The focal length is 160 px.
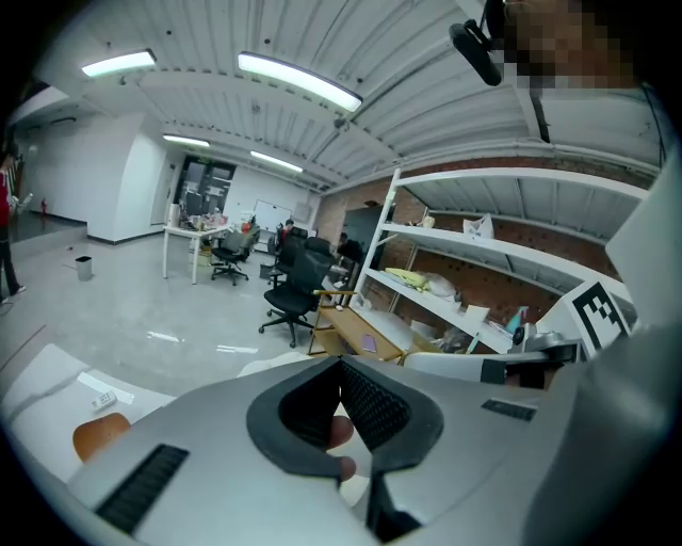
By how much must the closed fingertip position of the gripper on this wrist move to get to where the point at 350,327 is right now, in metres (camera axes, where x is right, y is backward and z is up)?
(0.056, -0.890, -0.262)

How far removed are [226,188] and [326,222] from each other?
3.312m

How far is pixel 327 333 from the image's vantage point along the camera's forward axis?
125.7cm

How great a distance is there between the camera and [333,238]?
3.674m

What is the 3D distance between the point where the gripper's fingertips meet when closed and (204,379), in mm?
1430

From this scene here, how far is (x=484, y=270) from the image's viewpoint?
3.455ft

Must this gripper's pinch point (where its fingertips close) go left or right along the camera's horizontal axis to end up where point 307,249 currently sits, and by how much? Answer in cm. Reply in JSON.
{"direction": "left", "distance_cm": 40.4}

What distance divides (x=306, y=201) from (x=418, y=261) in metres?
4.510

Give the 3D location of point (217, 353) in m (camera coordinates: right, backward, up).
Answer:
(-1.053, -1.130, -0.650)

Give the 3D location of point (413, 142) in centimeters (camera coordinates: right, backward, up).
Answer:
(106.3, -180.5, 195.8)

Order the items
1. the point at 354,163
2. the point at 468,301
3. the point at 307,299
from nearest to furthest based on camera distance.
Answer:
the point at 468,301, the point at 307,299, the point at 354,163

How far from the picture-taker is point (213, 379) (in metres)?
0.904

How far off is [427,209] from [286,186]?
457.5 cm

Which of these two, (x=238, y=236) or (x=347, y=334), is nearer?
(x=347, y=334)

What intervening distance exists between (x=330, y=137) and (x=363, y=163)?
0.937 m

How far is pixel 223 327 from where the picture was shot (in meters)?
1.439

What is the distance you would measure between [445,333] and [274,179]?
5.589 m

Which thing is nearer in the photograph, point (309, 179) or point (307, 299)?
point (307, 299)

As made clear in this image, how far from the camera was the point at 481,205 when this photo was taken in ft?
3.383

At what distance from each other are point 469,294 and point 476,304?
0.102 metres

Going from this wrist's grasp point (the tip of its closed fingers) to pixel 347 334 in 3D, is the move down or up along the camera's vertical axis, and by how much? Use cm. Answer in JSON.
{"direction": "down", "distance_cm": 27.4}

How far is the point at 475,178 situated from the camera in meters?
0.774

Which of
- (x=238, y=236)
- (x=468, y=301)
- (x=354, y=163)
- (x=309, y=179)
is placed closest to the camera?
(x=468, y=301)

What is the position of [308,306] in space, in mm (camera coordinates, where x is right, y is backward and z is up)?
(-324, -1634, -292)

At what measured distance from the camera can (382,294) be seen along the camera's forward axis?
2.038 metres

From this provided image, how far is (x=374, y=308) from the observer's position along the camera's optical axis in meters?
2.107

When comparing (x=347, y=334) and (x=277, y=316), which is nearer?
(x=347, y=334)
